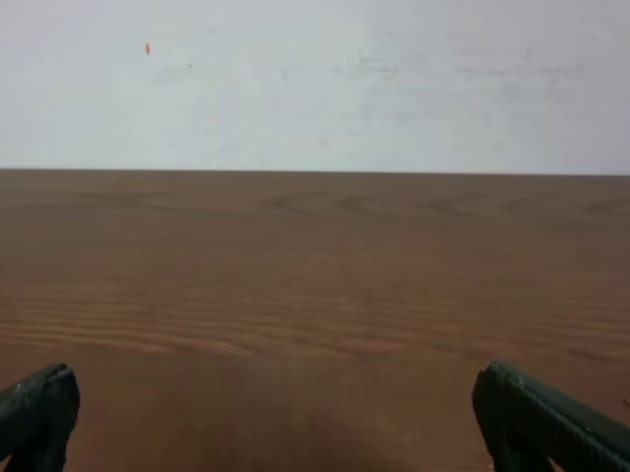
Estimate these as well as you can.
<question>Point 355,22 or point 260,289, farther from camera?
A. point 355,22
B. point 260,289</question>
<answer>A. point 355,22</answer>
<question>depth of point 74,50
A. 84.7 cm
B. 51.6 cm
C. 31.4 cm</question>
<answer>B. 51.6 cm</answer>
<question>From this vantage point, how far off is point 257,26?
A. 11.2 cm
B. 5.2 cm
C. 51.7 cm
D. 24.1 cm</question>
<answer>C. 51.7 cm</answer>
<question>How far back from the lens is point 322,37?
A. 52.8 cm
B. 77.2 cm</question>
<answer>A. 52.8 cm</answer>
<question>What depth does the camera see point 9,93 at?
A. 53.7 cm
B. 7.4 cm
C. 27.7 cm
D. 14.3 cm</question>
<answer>A. 53.7 cm</answer>
